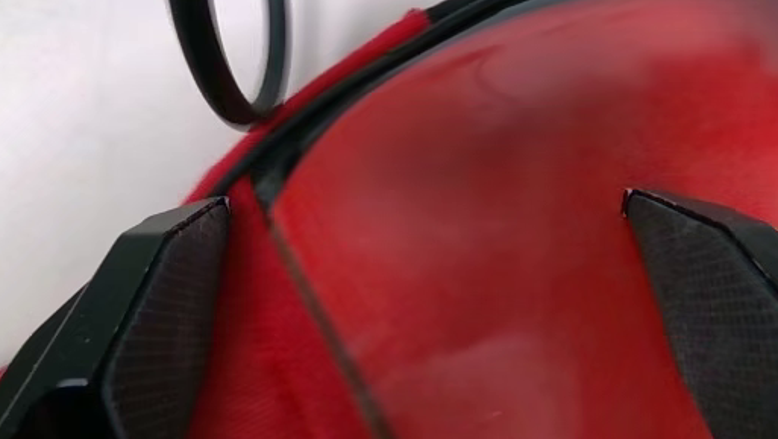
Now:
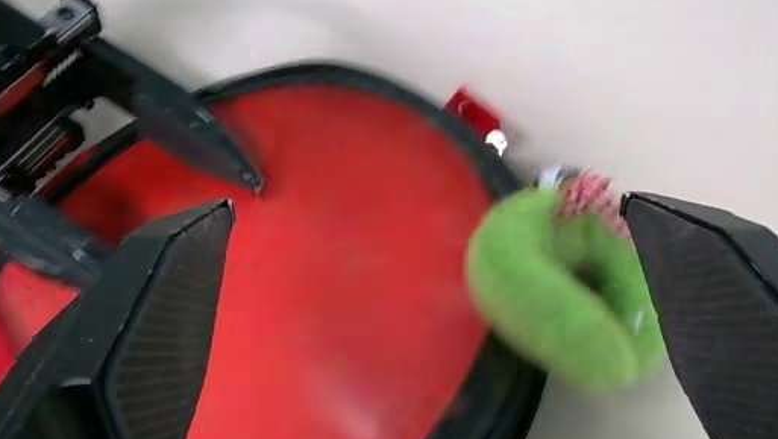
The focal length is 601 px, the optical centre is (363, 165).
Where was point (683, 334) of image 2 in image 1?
on the gripper
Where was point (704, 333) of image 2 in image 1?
on the gripper
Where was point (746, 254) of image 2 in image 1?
on the gripper
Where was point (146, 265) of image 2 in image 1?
on the gripper
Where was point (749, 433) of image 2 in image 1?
on the gripper
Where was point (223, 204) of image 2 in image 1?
on the gripper
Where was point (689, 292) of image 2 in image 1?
on the gripper
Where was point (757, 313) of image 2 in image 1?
on the gripper
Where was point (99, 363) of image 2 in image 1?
on the gripper
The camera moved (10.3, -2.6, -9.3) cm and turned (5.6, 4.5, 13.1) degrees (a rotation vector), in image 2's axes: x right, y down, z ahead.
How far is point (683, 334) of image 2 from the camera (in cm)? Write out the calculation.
Same point in image 1: it moves with the camera, so can't triangulate
Depth: about 8.5 cm
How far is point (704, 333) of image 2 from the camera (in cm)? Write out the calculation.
Same point in image 1: it moves with the camera, so can't triangulate
Depth: about 8.0 cm
